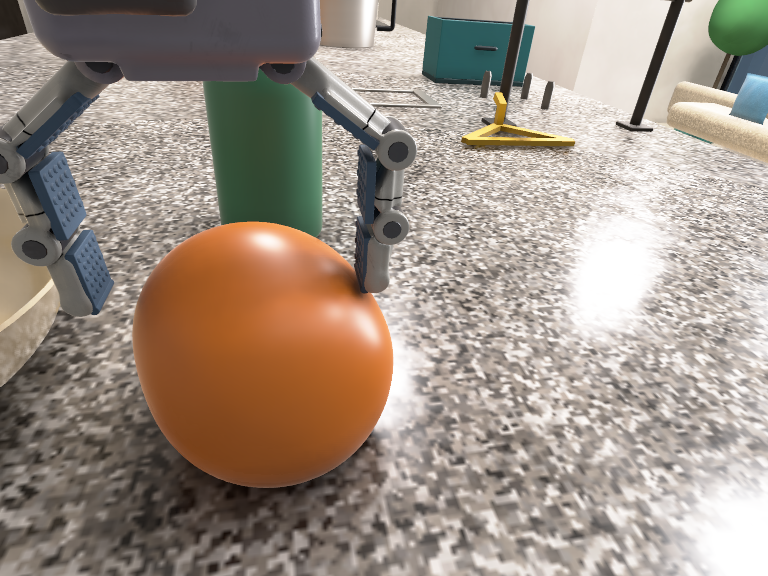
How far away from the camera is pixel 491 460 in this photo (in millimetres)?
237

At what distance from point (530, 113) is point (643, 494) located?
2.866ft

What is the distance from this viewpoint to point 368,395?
199 mm

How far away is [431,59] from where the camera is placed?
119.3 centimetres

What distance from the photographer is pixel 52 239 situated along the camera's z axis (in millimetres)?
168

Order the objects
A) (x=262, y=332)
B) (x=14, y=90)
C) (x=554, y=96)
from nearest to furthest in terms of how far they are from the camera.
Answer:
(x=262, y=332)
(x=14, y=90)
(x=554, y=96)

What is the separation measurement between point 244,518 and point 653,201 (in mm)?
573

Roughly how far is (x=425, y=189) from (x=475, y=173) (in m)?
0.100

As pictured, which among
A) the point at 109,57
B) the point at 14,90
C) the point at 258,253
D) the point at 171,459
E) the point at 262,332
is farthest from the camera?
the point at 14,90

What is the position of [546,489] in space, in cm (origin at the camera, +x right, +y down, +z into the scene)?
(7.8, 9.7, 22.5)

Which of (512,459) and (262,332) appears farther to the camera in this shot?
(512,459)

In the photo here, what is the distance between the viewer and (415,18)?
4.370 metres

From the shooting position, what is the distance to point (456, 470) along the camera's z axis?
9.07 inches

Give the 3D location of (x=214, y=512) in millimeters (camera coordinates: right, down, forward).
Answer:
(-74, 98, 204)

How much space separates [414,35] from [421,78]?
1300 millimetres

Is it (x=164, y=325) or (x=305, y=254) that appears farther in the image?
(x=305, y=254)

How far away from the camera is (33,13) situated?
0.121 meters

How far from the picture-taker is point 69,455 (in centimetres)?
22.2

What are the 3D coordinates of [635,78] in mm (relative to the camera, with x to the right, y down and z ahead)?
(1311, -1092, 2439)

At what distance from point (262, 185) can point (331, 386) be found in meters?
0.227

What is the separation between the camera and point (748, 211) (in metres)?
0.564

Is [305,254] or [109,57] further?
[305,254]

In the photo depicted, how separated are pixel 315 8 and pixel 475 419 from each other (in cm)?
20.9
